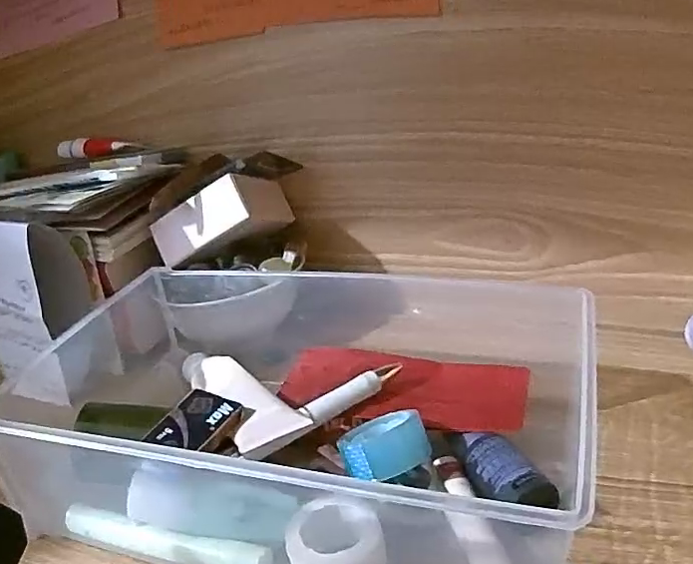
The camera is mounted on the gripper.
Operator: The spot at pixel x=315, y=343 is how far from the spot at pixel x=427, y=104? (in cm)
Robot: 17.4 centimetres.
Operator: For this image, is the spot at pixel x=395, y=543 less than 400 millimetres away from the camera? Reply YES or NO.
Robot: YES.
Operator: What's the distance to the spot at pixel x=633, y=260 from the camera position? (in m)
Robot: 0.381 metres.
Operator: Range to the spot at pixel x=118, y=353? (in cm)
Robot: 33.4 centimetres.
